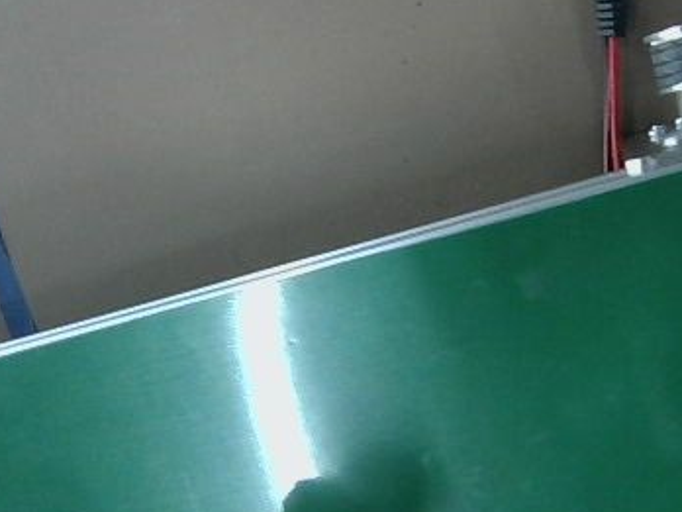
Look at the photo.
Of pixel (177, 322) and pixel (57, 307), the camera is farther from pixel (57, 307).
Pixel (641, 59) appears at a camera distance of 24.6 centimetres.
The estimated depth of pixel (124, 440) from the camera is 23.3 centimetres.
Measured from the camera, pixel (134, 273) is 29.8 centimetres away.
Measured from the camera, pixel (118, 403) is 23.1 centimetres away.
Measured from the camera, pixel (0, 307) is 31.2 centimetres away.
